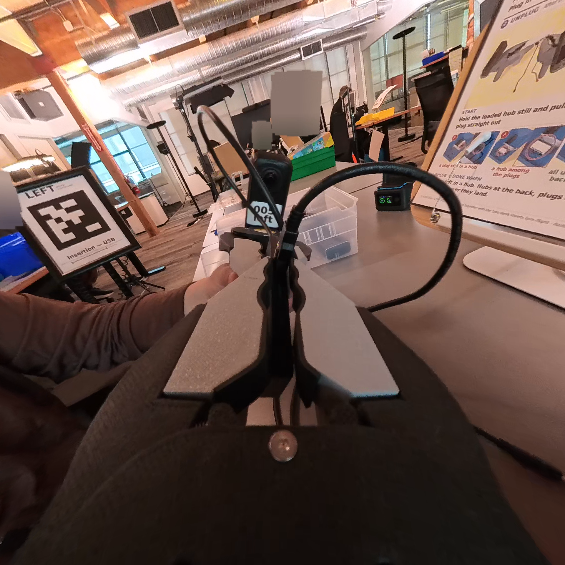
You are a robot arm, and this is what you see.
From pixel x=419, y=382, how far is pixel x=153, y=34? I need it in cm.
503.4
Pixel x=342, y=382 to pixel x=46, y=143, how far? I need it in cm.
737.0
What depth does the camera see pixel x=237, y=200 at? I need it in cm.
133.2
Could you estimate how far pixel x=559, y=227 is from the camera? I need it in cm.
18.9
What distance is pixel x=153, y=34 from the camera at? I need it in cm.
326.1
